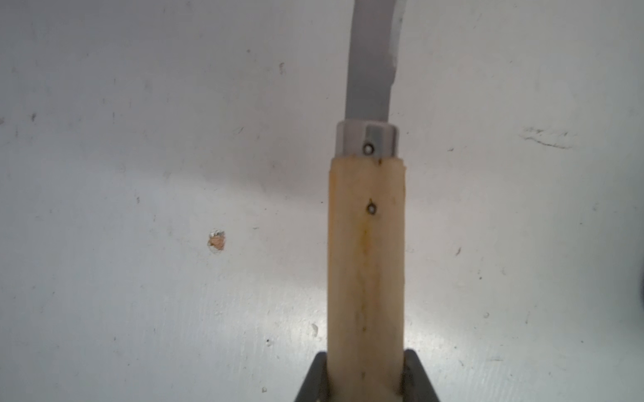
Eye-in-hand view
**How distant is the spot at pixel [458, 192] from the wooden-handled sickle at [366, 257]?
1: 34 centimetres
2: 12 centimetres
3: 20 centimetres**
2

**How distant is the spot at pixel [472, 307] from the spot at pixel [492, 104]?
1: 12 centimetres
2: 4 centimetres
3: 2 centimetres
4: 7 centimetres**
1

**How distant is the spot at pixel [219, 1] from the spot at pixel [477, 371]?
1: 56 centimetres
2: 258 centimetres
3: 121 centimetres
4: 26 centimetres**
4

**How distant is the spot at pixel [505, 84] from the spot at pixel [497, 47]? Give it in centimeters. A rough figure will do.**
2 centimetres.

